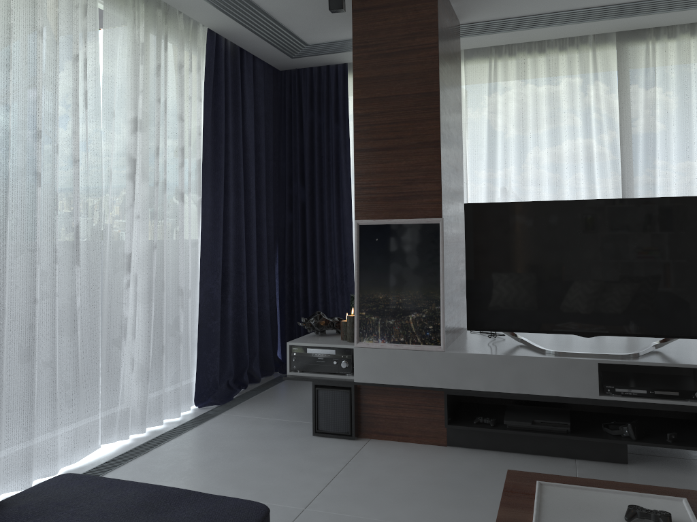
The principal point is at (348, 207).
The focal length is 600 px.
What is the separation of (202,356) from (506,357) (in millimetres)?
2041

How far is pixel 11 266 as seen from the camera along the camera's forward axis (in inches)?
106

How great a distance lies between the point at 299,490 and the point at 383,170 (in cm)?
167

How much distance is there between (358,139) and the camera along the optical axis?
3410mm

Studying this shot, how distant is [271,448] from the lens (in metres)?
3.17

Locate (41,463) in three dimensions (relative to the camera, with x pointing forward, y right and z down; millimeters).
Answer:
(2781, -1421, 1185)

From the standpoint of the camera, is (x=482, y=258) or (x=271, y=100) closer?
(x=482, y=258)

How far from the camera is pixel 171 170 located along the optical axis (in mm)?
3777

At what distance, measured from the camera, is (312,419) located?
3.69m

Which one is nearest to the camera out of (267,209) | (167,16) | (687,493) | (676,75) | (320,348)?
(687,493)

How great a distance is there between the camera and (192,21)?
4038 mm

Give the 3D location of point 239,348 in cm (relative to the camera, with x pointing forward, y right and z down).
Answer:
(443, -80, 104)

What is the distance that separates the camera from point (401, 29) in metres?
3.36

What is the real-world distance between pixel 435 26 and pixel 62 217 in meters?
2.17

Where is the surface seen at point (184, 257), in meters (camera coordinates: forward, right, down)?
(3.89, -1.06, 0.33)

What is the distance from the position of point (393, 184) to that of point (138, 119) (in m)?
1.52

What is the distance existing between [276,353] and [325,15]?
273 cm

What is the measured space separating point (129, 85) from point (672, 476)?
11.0ft

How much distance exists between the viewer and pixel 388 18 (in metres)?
3.38

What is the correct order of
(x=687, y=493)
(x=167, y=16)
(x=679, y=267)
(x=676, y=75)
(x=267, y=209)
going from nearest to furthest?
(x=687, y=493)
(x=679, y=267)
(x=167, y=16)
(x=676, y=75)
(x=267, y=209)

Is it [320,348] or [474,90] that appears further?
[474,90]

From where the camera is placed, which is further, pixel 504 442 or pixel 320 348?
pixel 320 348

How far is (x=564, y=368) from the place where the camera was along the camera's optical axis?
2.94 meters
